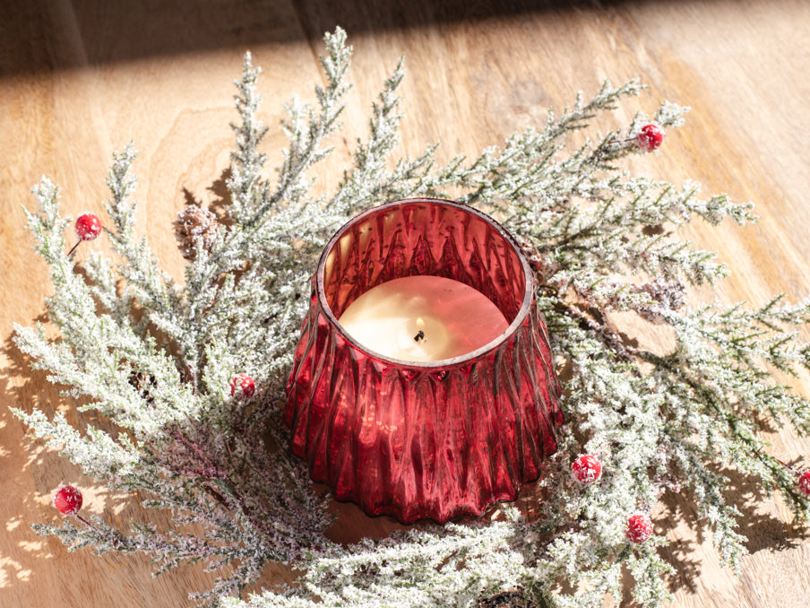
Along the camera's viewing axis, the red mercury glass candle holder at (427, 403) is 54cm out.
The white candle at (422, 318) is at a depth of 58cm.
The distance from the camera to the candle ring wreath at (421, 575) comes out to 57cm.
Measured from the camera, the rim of glass holder at (448, 361) is 52cm away.
As the crow flies, the spot at pixel (252, 306) to the candle ring wreath at (421, 575) is 15cm.
